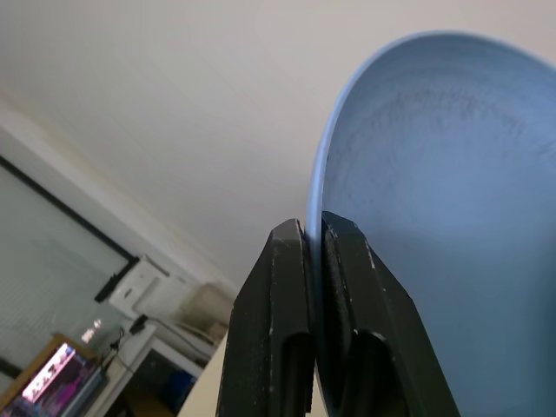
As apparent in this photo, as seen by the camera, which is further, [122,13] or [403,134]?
[122,13]

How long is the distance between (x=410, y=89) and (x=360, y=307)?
0.10 metres

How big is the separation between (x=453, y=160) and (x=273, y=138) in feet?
2.41

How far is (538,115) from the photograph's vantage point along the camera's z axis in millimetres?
158

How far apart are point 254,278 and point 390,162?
0.09m

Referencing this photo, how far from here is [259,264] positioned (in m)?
0.07

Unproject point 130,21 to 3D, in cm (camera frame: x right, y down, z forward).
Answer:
(-33.6, -44.1, 80.1)

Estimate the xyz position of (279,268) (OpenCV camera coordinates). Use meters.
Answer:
(0.001, 0.012, 0.069)

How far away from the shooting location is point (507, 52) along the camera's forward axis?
0.477ft

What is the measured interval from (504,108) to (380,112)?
0.237ft

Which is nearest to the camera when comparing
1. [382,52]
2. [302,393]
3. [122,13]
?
[302,393]

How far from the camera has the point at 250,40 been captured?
756 millimetres

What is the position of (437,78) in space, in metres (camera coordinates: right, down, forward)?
(0.068, -0.053, 0.140)

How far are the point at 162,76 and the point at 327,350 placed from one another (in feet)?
3.01

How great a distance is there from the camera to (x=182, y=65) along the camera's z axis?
32.48 inches

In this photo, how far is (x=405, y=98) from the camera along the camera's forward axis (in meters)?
0.14

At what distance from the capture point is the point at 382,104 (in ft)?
0.42

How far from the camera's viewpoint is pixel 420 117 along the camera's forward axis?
14.0 cm

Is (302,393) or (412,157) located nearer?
(302,393)

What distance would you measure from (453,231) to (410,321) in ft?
0.30

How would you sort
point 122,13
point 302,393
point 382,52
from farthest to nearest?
point 122,13
point 382,52
point 302,393

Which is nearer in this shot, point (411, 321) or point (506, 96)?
point (411, 321)

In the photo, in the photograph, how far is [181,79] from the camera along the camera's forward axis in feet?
2.79
